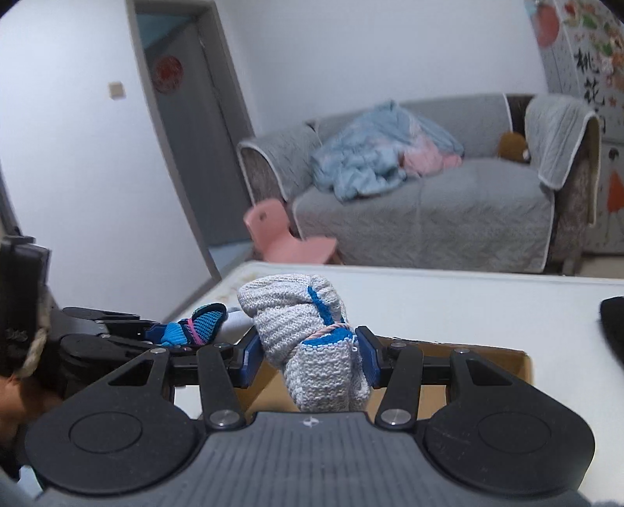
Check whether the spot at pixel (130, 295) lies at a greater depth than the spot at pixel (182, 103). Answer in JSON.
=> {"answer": false}
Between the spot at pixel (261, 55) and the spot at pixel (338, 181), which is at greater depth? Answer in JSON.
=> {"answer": "spot at pixel (261, 55)"}
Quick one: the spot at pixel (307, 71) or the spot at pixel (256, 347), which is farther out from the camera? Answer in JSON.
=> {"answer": "spot at pixel (307, 71)"}
